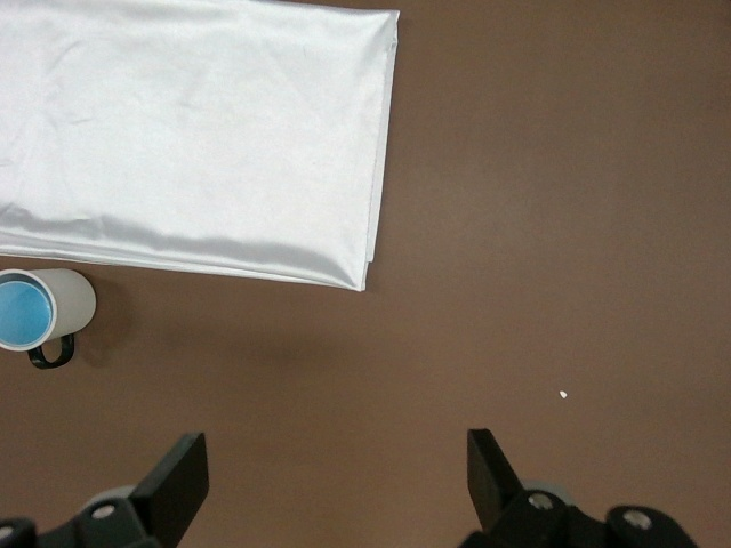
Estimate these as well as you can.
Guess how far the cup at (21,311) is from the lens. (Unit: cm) 52.7 cm
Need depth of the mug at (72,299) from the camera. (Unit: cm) 53.2 cm
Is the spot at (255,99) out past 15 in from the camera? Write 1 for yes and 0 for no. 1
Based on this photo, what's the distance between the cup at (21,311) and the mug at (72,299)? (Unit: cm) 6.1 cm
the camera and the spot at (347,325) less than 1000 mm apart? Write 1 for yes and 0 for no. 1
